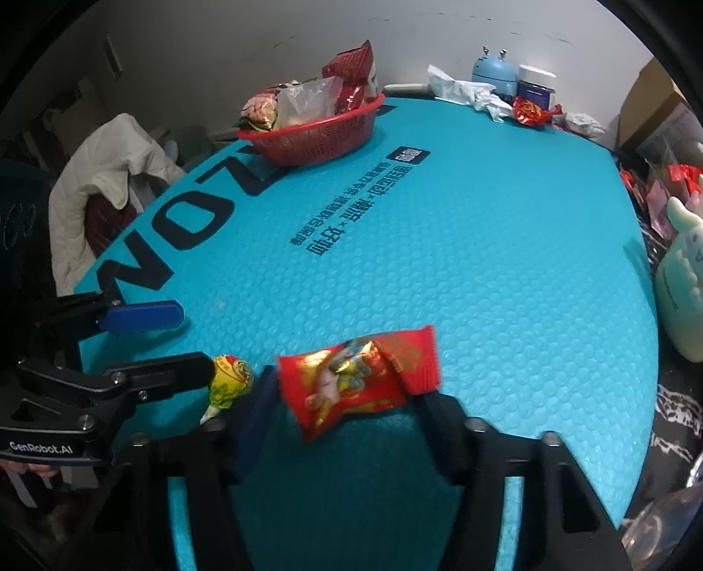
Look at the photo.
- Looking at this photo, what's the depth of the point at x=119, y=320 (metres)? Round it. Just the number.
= 0.12
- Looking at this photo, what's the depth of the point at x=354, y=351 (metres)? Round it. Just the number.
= 0.11
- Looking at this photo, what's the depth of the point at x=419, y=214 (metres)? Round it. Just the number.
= 0.19
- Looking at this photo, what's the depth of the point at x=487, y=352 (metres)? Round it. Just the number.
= 0.12
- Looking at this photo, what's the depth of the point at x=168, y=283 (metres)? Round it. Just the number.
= 0.21
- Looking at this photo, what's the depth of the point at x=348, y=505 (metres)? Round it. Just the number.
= 0.09
